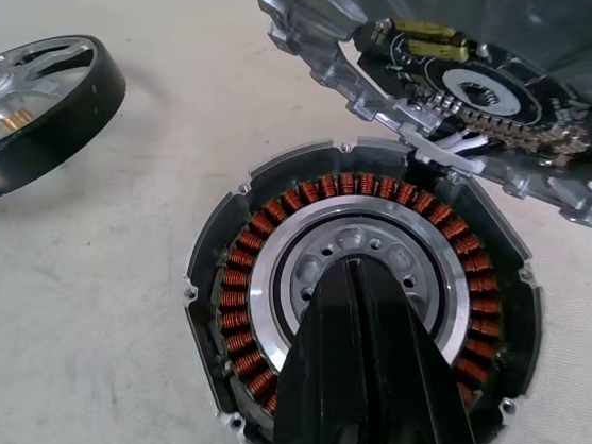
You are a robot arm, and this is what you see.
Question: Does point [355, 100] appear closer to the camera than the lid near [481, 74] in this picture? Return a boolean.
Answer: False

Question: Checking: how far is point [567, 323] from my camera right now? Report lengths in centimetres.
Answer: 12.8 cm

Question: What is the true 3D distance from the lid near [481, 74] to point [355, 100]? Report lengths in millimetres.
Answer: 38 mm

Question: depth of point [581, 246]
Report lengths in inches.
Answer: 5.5 in

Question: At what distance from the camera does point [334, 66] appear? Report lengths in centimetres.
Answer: 9.3 cm

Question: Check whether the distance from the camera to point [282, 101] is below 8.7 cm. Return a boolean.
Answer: False

